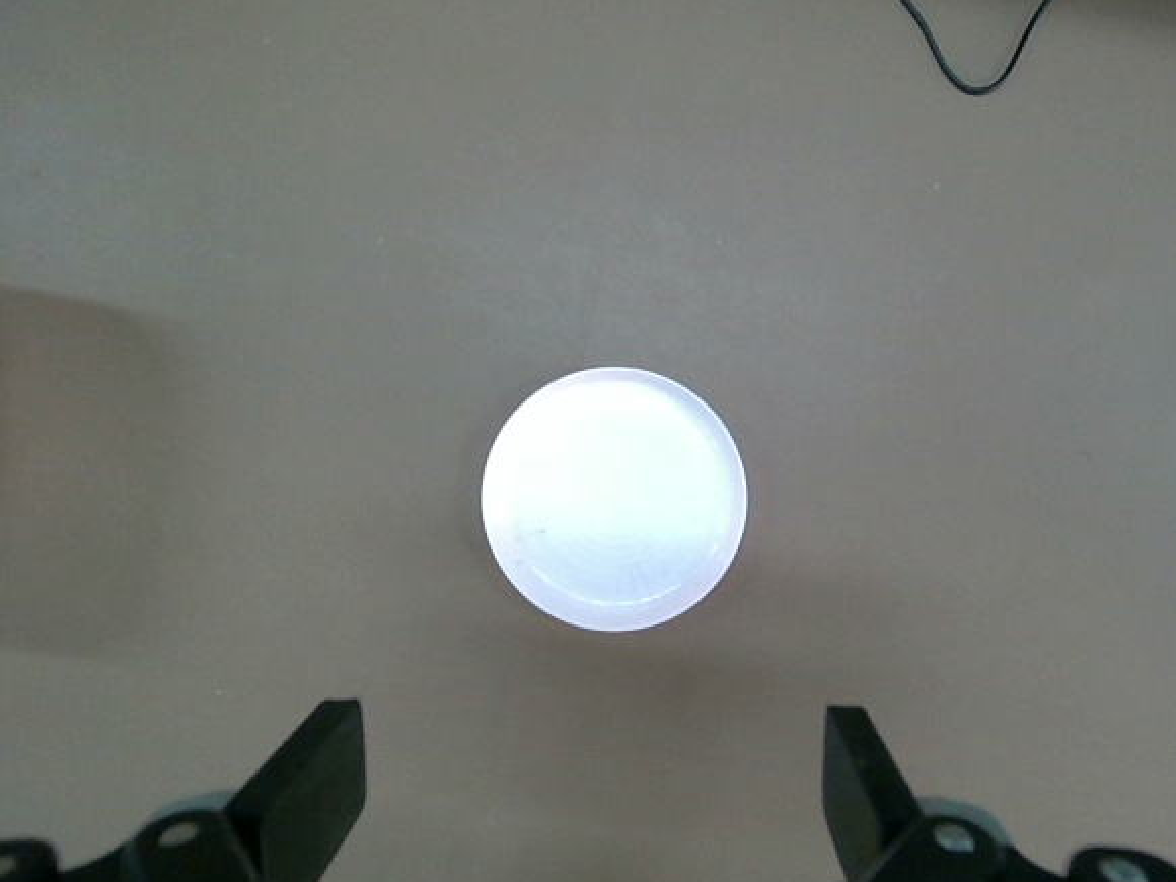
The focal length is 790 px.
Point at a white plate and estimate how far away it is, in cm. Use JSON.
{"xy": [617, 497], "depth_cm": 56.3}
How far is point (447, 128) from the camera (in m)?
0.557
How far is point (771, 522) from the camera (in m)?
0.569
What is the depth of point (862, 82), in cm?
55.6
